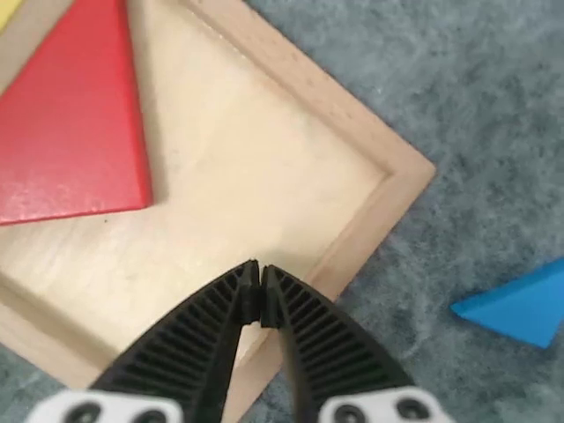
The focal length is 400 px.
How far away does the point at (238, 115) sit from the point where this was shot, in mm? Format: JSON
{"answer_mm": 128}
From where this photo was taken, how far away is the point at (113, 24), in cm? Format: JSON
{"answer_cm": 11.7}
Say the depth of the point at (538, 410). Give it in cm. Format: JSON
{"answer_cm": 15.0}
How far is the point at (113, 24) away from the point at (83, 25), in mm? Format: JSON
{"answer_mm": 9}
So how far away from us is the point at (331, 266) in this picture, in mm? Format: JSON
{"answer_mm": 136}
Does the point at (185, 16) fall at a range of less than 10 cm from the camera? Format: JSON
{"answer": false}
